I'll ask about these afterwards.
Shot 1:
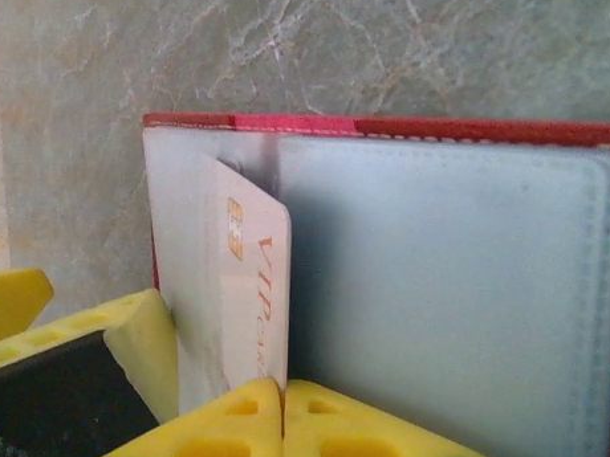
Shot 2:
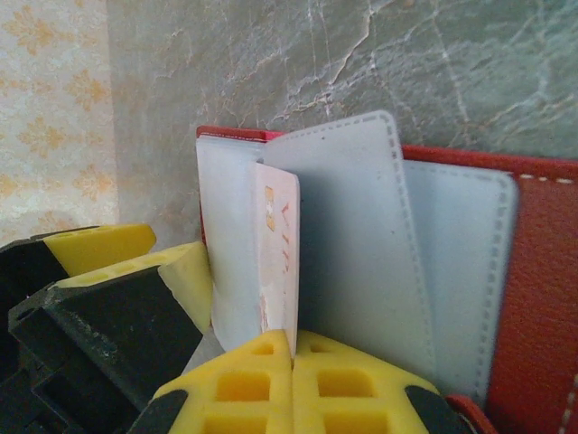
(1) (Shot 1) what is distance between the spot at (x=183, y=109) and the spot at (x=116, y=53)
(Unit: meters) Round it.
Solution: 0.07
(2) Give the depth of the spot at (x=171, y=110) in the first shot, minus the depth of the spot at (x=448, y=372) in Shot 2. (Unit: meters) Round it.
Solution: 0.10
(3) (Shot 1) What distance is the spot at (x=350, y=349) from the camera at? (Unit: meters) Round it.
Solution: 0.09
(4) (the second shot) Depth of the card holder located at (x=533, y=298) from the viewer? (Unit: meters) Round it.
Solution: 0.05
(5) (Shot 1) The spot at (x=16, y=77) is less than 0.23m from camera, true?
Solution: nope
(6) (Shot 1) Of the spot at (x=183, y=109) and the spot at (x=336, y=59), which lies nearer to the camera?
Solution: spot at (x=336, y=59)
